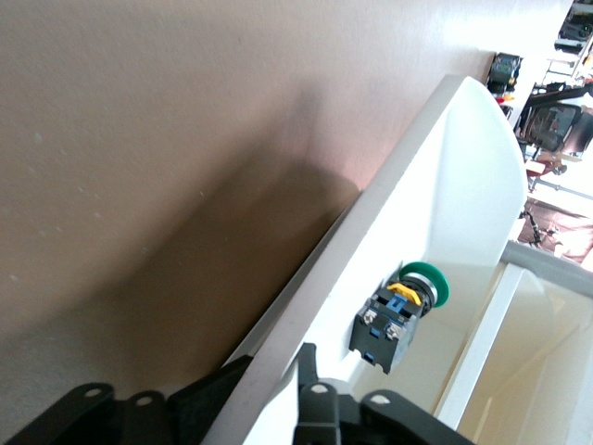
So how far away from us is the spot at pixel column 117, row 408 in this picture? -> 10.8 centimeters
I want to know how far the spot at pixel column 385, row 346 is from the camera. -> 23.0 centimeters
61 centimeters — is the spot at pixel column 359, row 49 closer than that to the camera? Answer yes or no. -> yes
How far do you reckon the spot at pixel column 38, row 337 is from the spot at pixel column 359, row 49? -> 25.2 centimeters
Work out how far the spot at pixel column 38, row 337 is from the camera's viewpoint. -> 14.7 centimeters
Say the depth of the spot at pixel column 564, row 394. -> 26.5 centimeters
